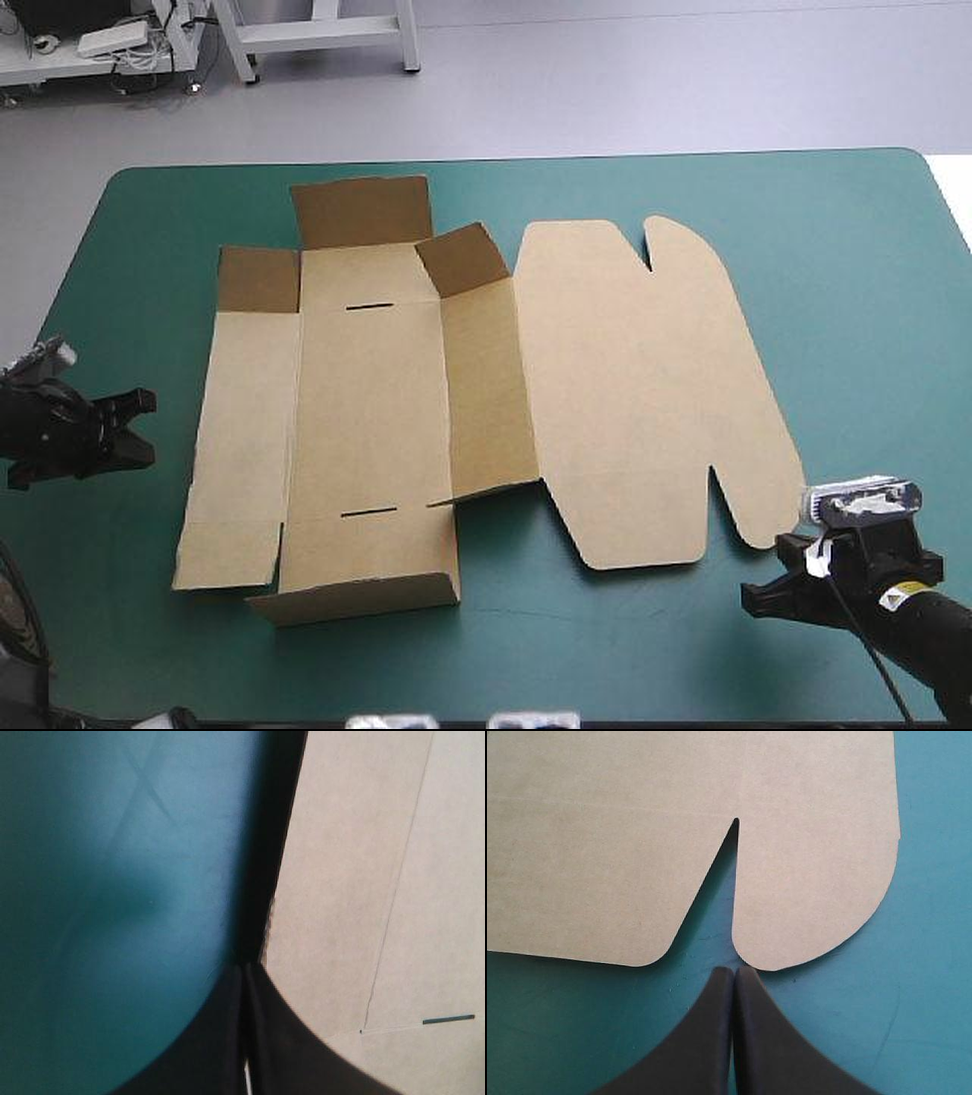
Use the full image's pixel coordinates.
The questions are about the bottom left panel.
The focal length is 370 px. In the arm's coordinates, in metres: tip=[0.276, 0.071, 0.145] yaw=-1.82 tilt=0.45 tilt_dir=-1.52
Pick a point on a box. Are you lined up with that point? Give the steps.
Box: pixel (364, 883)
Going straight down, the gripper lands at: (181, 929)
Offset right in the picture: about 0.112 m
Offset up in the picture: about 0.012 m
Picture right, in the arm's axes = (cos(yaw), sin(yaw)) = (cos(-1.82), sin(-1.82)) = (-0.247, -0.969)
Picture up, in the arm's axes = (-sin(yaw), cos(yaw)) = (0.969, -0.247)
Move = offset right * picture right + offset up * picture up = 0.112 * (-0.247, -0.969) + 0.012 * (0.969, -0.247) = (-0.016, -0.111) m
Goal = tip + move = (0.276, 0.071) + (-0.016, -0.111) = (0.260, -0.040) m
Length of the move = sqrt((-0.016)^2 + (-0.111)^2) = 0.112 m
Lined up (within 0.02 m)? 0.112 >= 0.02, so no
